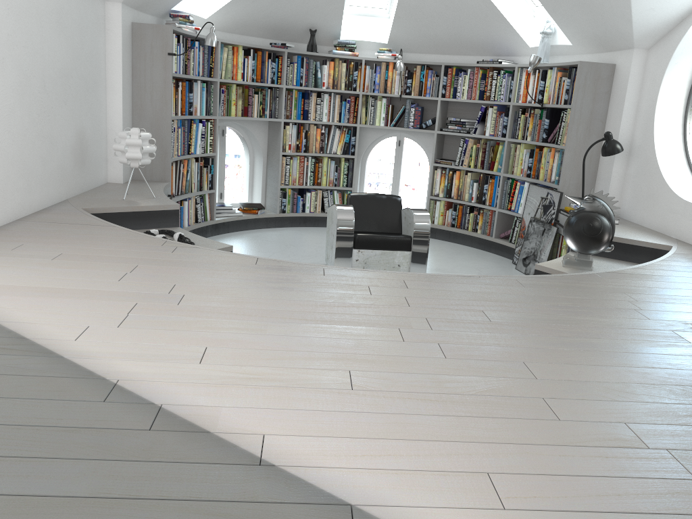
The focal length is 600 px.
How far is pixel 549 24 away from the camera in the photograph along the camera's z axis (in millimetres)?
6044

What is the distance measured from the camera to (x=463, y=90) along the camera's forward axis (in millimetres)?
6808

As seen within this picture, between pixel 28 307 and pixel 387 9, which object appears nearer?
pixel 28 307

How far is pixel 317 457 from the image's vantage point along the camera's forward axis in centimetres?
143

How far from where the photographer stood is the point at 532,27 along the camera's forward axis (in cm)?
636

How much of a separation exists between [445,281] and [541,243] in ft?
10.2

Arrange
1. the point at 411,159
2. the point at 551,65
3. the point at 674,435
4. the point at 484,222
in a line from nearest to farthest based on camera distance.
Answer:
the point at 674,435 → the point at 551,65 → the point at 484,222 → the point at 411,159

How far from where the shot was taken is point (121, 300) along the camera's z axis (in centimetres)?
237

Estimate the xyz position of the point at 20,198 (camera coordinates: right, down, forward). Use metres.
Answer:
(-1.96, -0.26, 3.61)

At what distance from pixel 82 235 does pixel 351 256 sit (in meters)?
2.33

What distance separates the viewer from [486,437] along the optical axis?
1580 mm

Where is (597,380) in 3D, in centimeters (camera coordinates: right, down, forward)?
(83, 46, 198)

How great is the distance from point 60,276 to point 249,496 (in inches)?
67.9

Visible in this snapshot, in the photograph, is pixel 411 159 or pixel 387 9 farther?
pixel 411 159

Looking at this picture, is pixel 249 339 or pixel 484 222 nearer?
pixel 249 339

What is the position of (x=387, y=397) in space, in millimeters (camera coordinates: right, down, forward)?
(122, 456, 1757)

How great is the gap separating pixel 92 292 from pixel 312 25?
5214 mm

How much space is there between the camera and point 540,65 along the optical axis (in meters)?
6.04

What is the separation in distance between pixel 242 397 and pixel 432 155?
226 inches

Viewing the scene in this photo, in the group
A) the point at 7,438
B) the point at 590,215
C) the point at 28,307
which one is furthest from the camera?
the point at 590,215

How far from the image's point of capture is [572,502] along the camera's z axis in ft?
4.39

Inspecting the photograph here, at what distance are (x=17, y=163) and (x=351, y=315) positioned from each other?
2.39 m

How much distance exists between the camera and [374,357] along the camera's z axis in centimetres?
202
